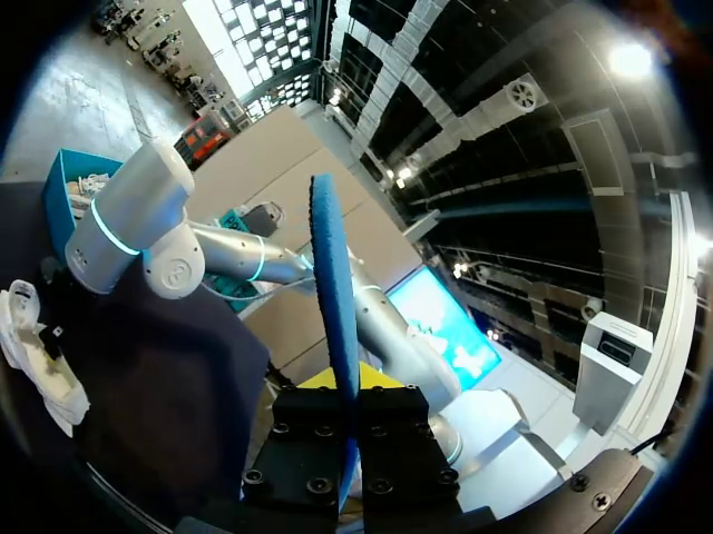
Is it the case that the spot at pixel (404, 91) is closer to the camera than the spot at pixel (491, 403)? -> No.
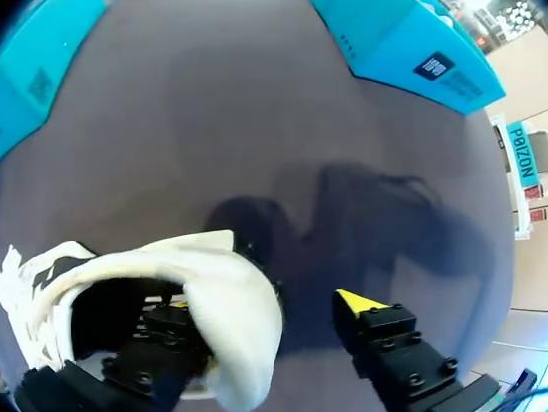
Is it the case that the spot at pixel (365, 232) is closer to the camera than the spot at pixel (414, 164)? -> Yes.
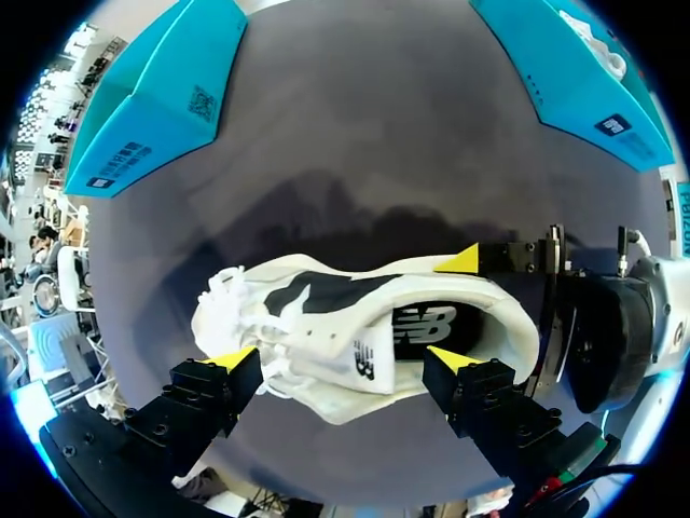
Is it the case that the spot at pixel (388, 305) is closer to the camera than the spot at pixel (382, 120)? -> Yes.
